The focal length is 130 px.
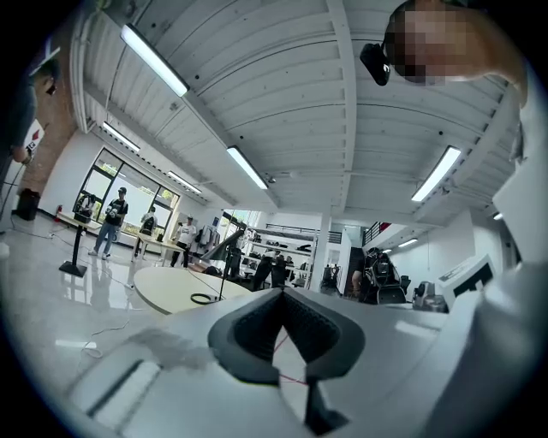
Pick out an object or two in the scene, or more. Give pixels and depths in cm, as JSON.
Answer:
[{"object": "lamp", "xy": [223, 249], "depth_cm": 68.2}]

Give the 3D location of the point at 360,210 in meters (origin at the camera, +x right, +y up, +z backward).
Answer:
(1.908, 0.244, -2.563)

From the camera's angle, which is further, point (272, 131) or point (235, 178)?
point (235, 178)

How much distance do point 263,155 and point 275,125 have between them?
1.902ft

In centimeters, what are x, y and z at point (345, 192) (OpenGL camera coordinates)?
(119.4, 50.7, -200.6)

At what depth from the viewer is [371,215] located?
2.45 metres

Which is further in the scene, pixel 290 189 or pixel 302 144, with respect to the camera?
pixel 290 189

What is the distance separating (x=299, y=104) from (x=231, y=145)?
1081 millimetres

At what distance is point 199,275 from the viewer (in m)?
1.01

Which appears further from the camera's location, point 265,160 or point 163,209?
point 163,209

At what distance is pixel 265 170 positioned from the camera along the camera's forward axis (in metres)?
2.23

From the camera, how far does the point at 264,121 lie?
1.32 m

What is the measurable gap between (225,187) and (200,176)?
684 millimetres

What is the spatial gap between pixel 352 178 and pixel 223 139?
2.02m

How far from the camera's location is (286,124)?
51.18 inches

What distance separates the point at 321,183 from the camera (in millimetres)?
2194

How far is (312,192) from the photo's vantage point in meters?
2.52

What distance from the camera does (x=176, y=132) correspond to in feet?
5.17
